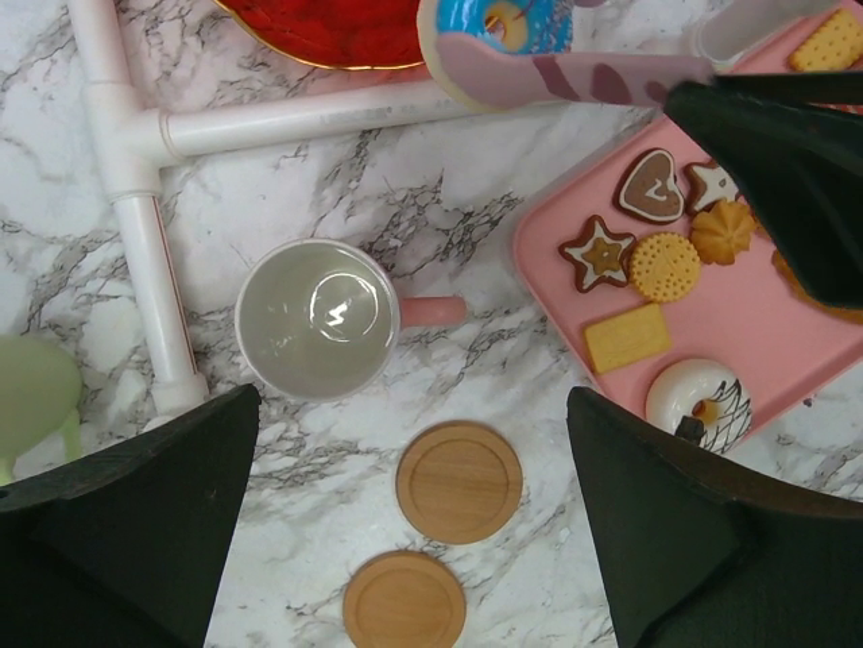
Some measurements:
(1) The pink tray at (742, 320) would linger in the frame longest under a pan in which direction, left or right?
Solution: Right
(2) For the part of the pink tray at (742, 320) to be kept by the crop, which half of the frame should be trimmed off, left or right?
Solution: Left
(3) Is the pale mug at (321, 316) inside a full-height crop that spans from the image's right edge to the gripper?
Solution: No
